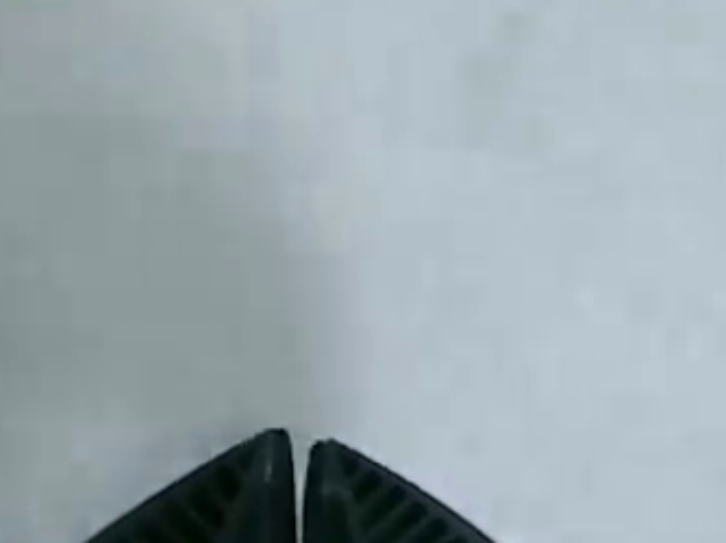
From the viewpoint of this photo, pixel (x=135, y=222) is 11.4 cm away.
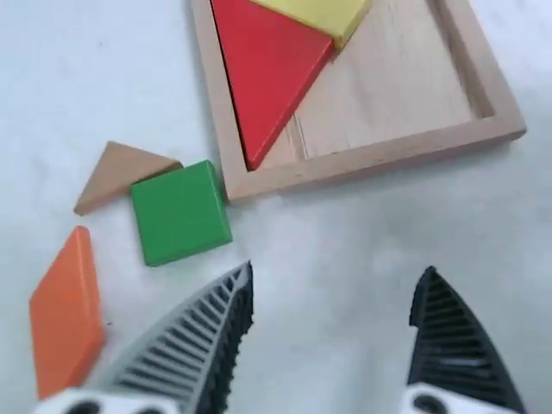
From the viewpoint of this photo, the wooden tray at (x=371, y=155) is 14.8 cm away.
